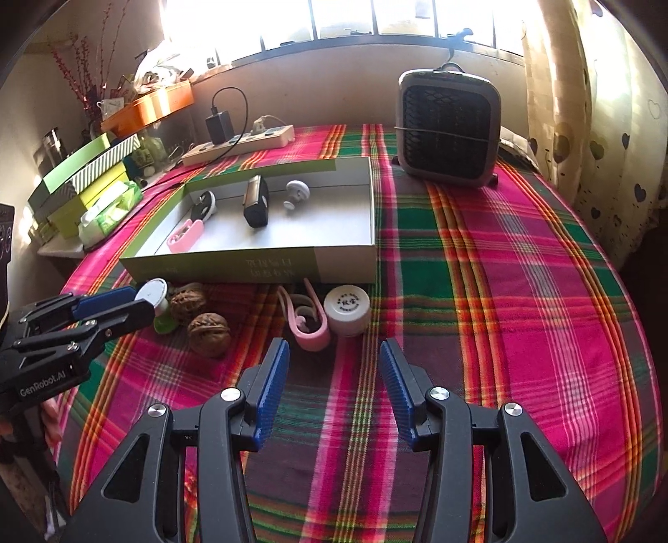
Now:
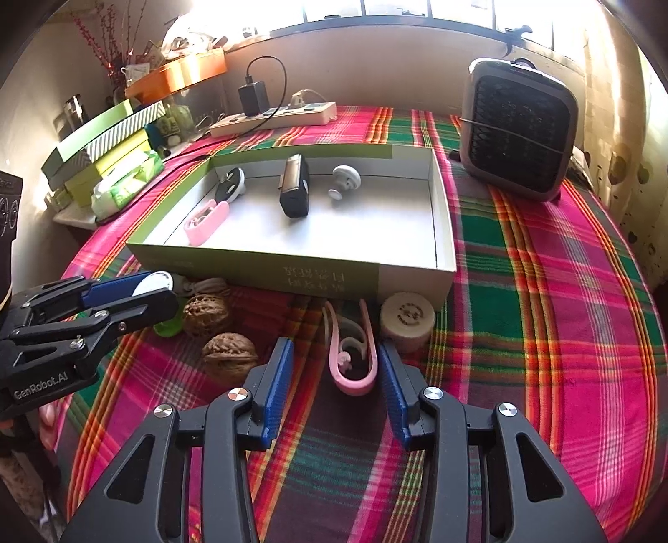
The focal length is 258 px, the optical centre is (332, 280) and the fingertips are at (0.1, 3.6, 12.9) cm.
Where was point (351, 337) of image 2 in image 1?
[303, 305]
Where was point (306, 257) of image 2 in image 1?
[261, 249]
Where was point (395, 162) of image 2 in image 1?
[339, 173]
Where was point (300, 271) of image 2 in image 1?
[258, 262]
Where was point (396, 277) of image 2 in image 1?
[330, 257]
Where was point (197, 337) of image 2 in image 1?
[182, 322]
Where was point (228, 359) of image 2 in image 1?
[207, 329]
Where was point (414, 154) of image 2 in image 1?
[354, 164]
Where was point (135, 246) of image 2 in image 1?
[128, 260]
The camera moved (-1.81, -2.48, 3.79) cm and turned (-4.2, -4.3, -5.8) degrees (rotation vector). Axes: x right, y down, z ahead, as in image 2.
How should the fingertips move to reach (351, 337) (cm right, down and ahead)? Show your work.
In image 1: (303, 305)
Lens distortion: small
Corrected for the turn = (303, 305) rotated by (4.2, 4.3, 5.8) degrees = (321, 284)
Disparity in y = 284 - 337 = -53 px
Pixels from centre = 284 - 280 = 4 px
Depth = (focal length * move down - pixels from centre * move ahead) / disparity = (258 * (-2.48) - 4 * 3.79) / (-53) = (-639.84 - 15.16) / (-53) = -655 / (-53) = 12.4 cm
Right of the camera = (x - centre x) * depth / focal length = (351 - 332) * 12.4 / 258 = 0.9 cm
Down from the camera = (y - centre y) * depth / focal length = (337 - 280) * 12.4 / 258 = 2.7 cm
Offset = (right, down, depth) - fingertips = (0.9, 2.7, 12.4) - (0.1, 3.6, 12.9) = (0.8, -0.9, -0.5) cm
Would closing now pinch that exact spot? yes
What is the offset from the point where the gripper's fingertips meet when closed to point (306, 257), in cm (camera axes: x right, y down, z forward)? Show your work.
In image 1: (261, 249)
Lens distortion: small
Corrected for the turn = (261, 249) rotated by (4.2, 4.3, 5.8) degrees = (285, 224)
Disparity in y = 224 - 257 = -33 px
Pixels from centre = 224 - 280 = -56 px
Depth = (focal length * move down - pixels from centre * move ahead) / disparity = (258 * (-2.48) - (-56) * 3.79) / (-33) = (-639.84 - (-212.24)) / (-33) = -427.6 / (-33) = 13.0 cm
Right of the camera = (x - centre x) * depth / focal length = (306 - 332) * 13.0 / 258 = -1.3 cm
Down from the camera = (y - centre y) * depth / focal length = (257 - 280) * 13.0 / 258 = -1.2 cm
Offset = (right, down, depth) - fingertips = (-1.3, -1.2, 13.0) - (0.1, 3.6, 12.9) = (-1.4, -4.8, 0.1) cm
Would closing now pinch that exact spot? no
